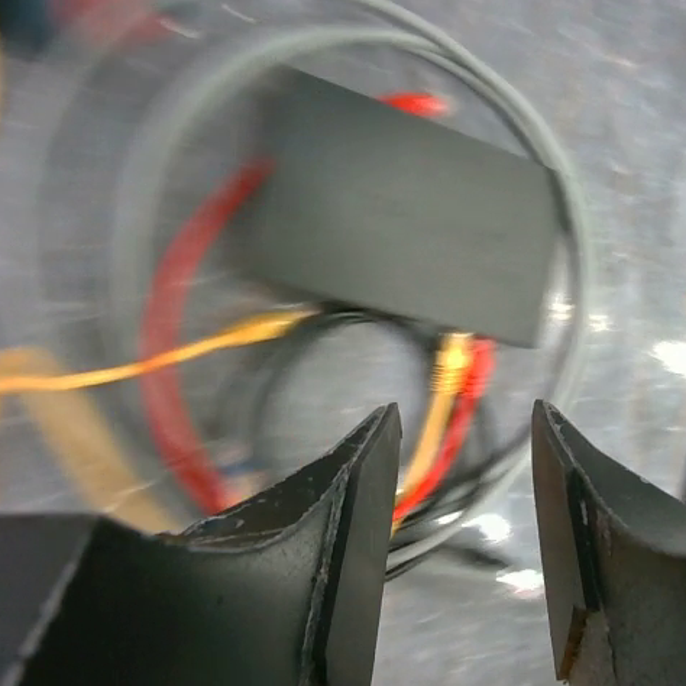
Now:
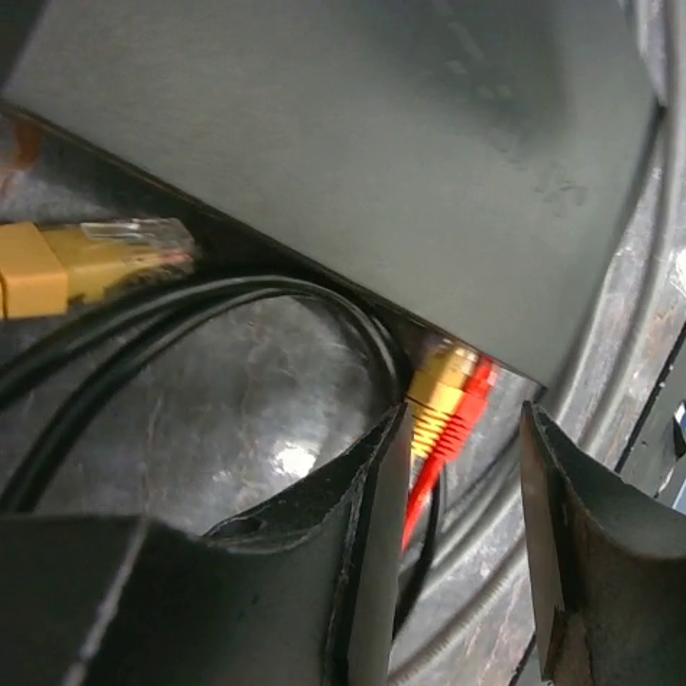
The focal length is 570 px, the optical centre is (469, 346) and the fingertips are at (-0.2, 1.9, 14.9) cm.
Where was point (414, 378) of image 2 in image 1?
[435, 354]
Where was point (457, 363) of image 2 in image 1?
[459, 340]
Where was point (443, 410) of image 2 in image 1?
[455, 366]
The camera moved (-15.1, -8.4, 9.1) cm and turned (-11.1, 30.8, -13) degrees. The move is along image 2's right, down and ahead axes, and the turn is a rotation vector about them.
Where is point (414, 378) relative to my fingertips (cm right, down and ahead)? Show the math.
Same point in image 1: (435, 354)
Lens distortion: small
With the camera's turn undone = (435, 354) rotated by (11.1, -30.8, 13) degrees = (92, 180)
Parallax in x = 92 - 414 = -322 px
Pixels from centre = 92 - 469 = -377 px
Depth = (focal length * move right - pixels from centre * move ahead) / parallax = (570 * (-15.1) - (-377) * 9.1) / (-322) = (-8607 - (-3430.7)) / (-322) = -5176.3 / (-322) = 16.1 cm
Right of the camera = (x - centre x) * depth / focal length = (414 - 469) * 16.1 / 570 = -1.6 cm
Down from the camera = (y - centre y) * depth / focal length = (378 - 346) * 16.1 / 570 = 0.9 cm
From the fingertips = (right, down, depth) - fingertips = (-1.6, 0.9, 16.1) - (-0.2, 1.9, 14.9) = (-1.4, -1.0, 1.2) cm
Between the fingers? maybe
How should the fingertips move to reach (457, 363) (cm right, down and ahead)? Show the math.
Same point in image 1: (459, 340)
Lens distortion: small
With the camera's turn undone = (459, 340) rotated by (11.1, -30.8, 13) degrees = (130, 172)
Parallax in x = 130 - 457 = -327 px
Pixels from centre = 130 - 469 = -339 px
Depth = (focal length * move right - pixels from centre * move ahead) / parallax = (570 * (-15.1) - (-339) * 9.1) / (-327) = (-8607 - (-3084.9)) / (-327) = -5522.1 / (-327) = 16.9 cm
Right of the camera = (x - centre x) * depth / focal length = (457 - 469) * 16.9 / 570 = -0.4 cm
Down from the camera = (y - centre y) * depth / focal length = (363 - 346) * 16.9 / 570 = 0.5 cm
From the fingertips = (right, down, depth) - fingertips = (-0.4, 0.5, 16.9) - (-0.2, 1.9, 14.9) = (-0.2, -1.4, 2.0) cm
Between the fingers? no
